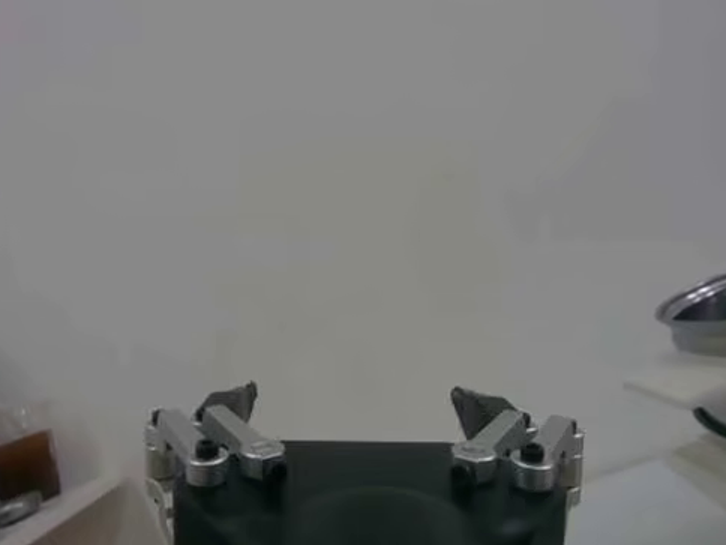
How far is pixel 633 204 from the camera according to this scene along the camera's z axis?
628mm

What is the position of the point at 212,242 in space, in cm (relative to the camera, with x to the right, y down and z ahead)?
(-19.8, -3.9, 63.7)

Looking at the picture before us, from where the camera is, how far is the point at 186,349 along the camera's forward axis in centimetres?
64.1

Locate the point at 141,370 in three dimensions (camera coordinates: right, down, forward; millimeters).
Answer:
(-297, 131, 644)

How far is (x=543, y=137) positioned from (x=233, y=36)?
0.413m

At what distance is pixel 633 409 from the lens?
2.025 feet

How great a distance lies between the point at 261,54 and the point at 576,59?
393mm

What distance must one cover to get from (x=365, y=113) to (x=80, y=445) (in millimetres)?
585

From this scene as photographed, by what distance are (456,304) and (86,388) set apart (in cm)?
50.8

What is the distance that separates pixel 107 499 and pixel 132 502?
0.037 metres

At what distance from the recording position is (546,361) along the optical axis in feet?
2.047

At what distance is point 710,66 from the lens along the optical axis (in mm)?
623

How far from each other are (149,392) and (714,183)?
772 millimetres

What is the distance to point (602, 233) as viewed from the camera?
2.058 feet

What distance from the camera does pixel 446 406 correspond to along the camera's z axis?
627mm

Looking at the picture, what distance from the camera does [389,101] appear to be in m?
0.627

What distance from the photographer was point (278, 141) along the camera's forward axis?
63.2cm

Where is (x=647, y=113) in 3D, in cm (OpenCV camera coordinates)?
(34.6, -19.4, 62.3)
